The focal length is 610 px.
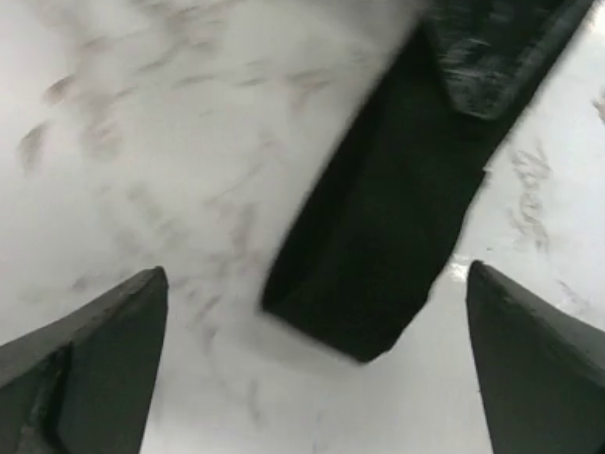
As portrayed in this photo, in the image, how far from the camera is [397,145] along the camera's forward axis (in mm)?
172

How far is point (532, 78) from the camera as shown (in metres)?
0.170

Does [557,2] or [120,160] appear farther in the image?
[120,160]

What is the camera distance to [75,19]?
19.2cm

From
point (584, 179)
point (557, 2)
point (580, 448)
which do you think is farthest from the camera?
point (584, 179)

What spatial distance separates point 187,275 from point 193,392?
41 mm

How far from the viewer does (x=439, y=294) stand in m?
0.200

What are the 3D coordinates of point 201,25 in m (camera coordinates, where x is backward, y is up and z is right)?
(-0.190, 0.063, -0.032)

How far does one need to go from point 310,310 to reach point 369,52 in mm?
82

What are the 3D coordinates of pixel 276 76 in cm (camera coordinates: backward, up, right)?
(-19.1, 4.7, -0.8)

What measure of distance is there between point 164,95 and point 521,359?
13.6 centimetres

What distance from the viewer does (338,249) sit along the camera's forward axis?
0.565 ft

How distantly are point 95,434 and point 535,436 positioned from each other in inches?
2.90

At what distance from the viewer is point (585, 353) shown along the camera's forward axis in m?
0.090

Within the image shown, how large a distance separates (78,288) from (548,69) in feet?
0.536

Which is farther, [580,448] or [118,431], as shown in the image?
[118,431]

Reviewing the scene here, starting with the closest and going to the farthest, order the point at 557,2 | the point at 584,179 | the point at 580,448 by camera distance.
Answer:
1. the point at 580,448
2. the point at 557,2
3. the point at 584,179

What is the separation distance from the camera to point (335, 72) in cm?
19.0

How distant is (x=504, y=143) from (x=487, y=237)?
3.0 cm

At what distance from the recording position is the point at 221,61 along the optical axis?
19.1 centimetres

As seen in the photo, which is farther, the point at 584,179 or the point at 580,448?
the point at 584,179

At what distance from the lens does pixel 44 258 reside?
0.674 feet

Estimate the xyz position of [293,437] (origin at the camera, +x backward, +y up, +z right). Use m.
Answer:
(-0.211, -0.072, -0.003)
